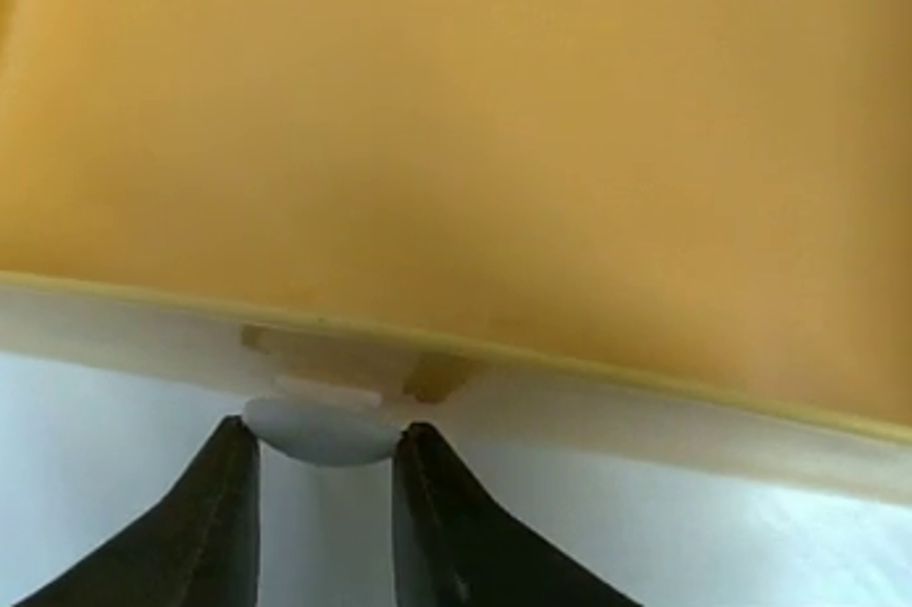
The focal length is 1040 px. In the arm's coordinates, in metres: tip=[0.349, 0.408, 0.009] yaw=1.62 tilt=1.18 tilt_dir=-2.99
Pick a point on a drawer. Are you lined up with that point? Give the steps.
Drawer: pixel (540, 3)
Spot straight below the gripper: (328, 451)
Gap right in the image: about 0.034 m
Gap up in the image: about 0.079 m
Image right, in the arm's axes = (cos(yaw), sin(yaw)) = (cos(1.62), sin(1.62)) = (-0.049, 0.999)
Image up, in the arm's axes = (-sin(yaw), cos(yaw)) = (-0.999, -0.049)
Move = gap right * image right + gap up * image up = 0.034 * (-0.049, 0.999) + 0.079 * (-0.999, -0.049) = (-0.081, 0.030) m
Target = tip + move = (0.349, 0.408) + (-0.081, 0.030) = (0.268, 0.438) m
Distance to move = sqrt((-0.081)^2 + 0.030^2) = 0.086 m
Lined up (within 0.02 m)? 0.086 >= 0.02, so no
